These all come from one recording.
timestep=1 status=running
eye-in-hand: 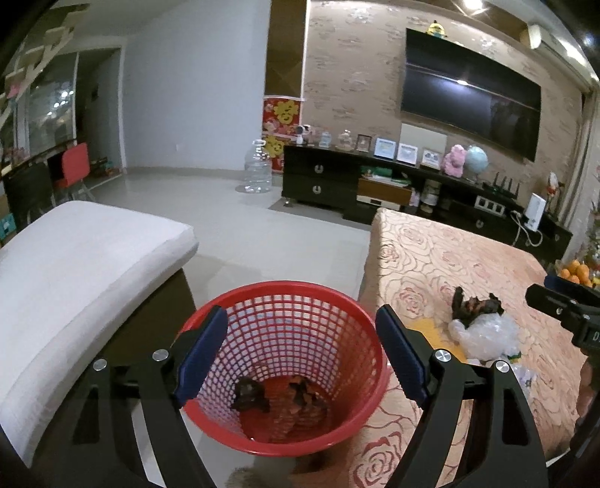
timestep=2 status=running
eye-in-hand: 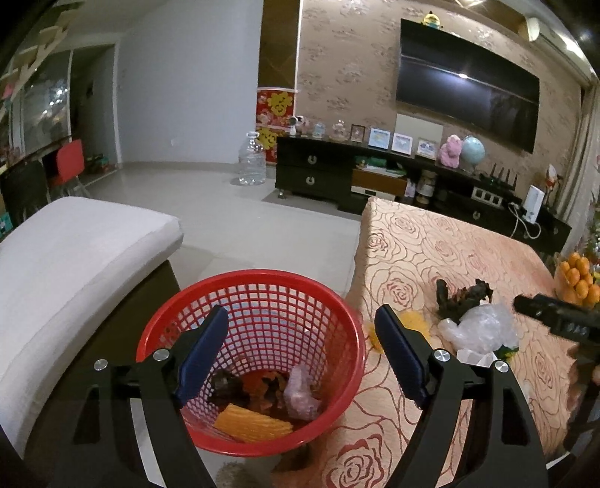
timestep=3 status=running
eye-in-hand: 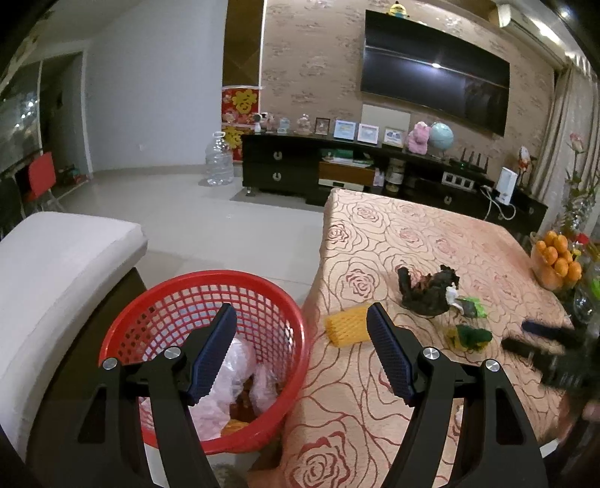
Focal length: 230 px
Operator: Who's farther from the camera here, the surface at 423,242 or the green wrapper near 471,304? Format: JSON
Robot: {"result": "surface at 423,242"}
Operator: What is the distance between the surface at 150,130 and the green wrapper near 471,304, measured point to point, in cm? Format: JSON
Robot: {"result_cm": 274}
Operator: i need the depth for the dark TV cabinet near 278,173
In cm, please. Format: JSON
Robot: {"result_cm": 142}
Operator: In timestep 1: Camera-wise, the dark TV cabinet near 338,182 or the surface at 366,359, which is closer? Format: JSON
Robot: {"result": "surface at 366,359"}
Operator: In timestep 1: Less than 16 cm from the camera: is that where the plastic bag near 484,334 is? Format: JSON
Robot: {"result": false}
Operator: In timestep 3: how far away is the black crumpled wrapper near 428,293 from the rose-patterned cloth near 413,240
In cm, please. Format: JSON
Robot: {"result_cm": 22}
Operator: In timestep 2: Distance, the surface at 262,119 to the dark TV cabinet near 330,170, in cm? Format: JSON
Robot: {"result_cm": 85}
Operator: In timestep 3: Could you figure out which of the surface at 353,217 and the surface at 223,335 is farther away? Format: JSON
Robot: {"result": "surface at 353,217"}
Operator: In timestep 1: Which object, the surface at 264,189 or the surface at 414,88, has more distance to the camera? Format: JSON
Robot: {"result": "surface at 264,189"}
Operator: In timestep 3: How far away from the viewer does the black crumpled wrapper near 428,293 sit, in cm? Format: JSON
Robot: {"result_cm": 27}
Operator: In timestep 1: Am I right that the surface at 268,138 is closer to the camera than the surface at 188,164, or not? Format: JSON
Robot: {"result": true}
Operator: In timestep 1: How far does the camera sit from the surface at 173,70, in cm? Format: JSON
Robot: {"result_cm": 169}
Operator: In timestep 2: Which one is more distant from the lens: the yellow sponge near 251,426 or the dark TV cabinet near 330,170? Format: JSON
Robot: {"result": "dark TV cabinet"}
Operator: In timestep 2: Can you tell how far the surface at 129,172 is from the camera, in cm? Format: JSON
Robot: {"result_cm": 225}
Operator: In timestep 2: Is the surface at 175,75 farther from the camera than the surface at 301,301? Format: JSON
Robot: {"result": true}
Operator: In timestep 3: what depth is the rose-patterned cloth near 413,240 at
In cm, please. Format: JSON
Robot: {"result_cm": 47}
